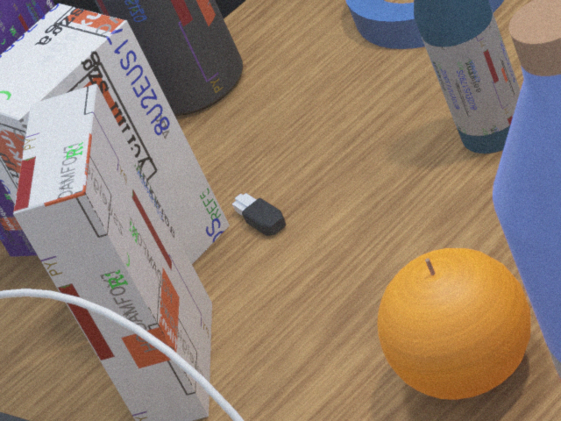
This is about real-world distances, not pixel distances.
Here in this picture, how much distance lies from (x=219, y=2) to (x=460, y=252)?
2136 mm

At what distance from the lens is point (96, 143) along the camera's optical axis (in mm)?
1030

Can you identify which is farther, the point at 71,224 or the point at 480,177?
the point at 480,177

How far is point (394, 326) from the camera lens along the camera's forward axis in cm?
99.8

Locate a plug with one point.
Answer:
[259, 214]

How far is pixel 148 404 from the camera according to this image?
1084mm

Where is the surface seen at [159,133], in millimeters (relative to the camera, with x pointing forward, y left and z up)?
(1155, 74, 46)

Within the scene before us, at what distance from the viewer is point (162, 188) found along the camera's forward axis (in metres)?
1.168

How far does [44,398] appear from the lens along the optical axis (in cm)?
115.5

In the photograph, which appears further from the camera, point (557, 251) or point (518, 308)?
point (518, 308)

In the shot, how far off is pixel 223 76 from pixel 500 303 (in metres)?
0.389

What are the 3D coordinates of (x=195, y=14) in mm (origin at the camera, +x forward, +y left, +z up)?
(1286, 57, 132)

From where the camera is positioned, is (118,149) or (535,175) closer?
(535,175)

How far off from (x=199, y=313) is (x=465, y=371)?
205 mm

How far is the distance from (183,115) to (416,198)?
0.745ft

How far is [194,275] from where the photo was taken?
45.00 inches

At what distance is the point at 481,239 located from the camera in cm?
112.2

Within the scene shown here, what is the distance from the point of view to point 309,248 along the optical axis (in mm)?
1172
